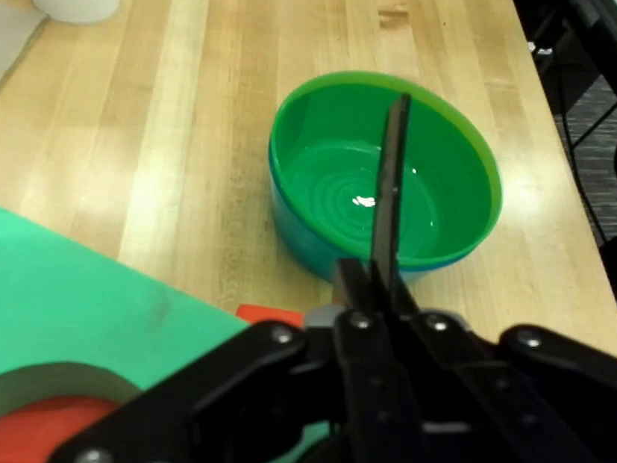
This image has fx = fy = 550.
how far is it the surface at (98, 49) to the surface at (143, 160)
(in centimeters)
Straight line: 9.8 cm.
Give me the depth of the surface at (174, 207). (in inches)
Its depth is about 12.1 in.
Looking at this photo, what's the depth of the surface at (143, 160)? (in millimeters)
Looks like 320 mm.
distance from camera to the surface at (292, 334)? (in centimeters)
11.8 cm or so.
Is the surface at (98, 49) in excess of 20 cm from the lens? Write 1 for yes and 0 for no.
1
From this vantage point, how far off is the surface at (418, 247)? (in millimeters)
The surface at (418, 247) sits about 310 mm away.
